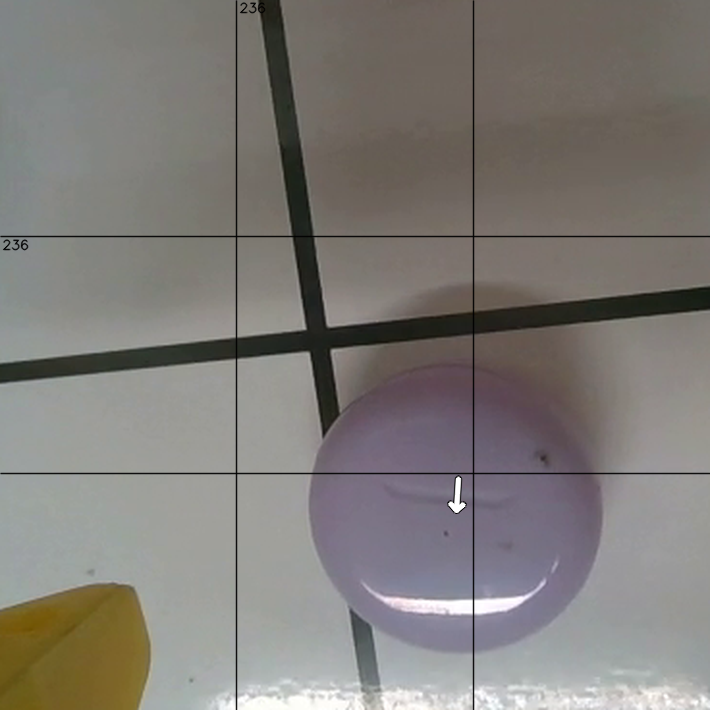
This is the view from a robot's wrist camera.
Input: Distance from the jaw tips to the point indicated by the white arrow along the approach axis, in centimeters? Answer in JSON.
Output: {"estimate_cm": 3.0}
